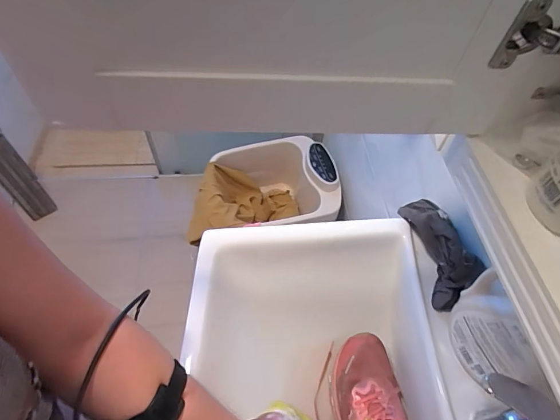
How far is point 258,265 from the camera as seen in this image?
2.193 feet

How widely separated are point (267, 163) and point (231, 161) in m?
0.151

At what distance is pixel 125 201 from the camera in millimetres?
1760

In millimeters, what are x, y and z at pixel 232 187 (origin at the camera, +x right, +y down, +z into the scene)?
(-204, -95, 1545)

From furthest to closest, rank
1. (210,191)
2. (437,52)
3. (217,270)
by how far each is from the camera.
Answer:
(210,191) → (217,270) → (437,52)

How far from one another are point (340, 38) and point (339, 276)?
483mm

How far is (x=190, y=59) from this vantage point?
0.301 m

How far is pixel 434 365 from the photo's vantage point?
631mm

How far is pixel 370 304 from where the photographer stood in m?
0.676

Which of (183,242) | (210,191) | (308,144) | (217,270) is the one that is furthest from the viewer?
(183,242)

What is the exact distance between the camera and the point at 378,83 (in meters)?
0.332

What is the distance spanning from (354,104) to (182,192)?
5.128 feet

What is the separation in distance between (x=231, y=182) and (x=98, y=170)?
98.7 centimetres

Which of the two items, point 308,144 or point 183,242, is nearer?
point 308,144

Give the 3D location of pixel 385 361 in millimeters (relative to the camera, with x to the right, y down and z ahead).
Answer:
(179, 258, 611)

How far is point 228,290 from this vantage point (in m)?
0.650

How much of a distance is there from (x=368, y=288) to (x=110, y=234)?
138.7 cm

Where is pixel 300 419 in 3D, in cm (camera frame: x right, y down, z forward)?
(3.0, 30.2, 51.7)

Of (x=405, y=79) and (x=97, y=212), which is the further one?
(x=97, y=212)

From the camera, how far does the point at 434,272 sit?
0.657 meters

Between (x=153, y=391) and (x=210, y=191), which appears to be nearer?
(x=153, y=391)

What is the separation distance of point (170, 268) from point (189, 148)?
0.557m

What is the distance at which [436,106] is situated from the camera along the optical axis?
35.7 centimetres
